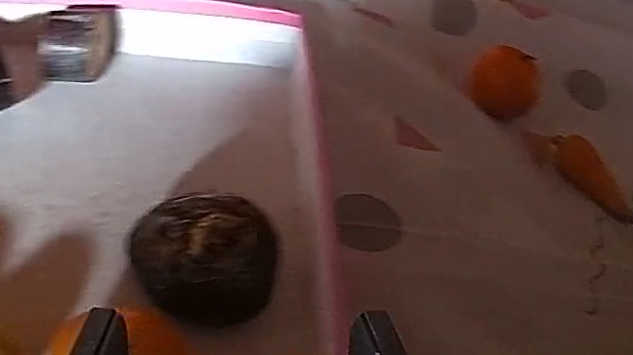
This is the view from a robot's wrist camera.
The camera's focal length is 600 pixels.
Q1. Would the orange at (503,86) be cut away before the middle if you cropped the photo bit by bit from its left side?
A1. No

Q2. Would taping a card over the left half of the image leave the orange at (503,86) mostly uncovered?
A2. Yes

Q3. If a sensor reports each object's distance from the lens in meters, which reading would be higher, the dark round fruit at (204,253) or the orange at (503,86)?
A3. The orange

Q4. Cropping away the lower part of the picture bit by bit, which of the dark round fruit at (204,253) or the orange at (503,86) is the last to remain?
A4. The orange

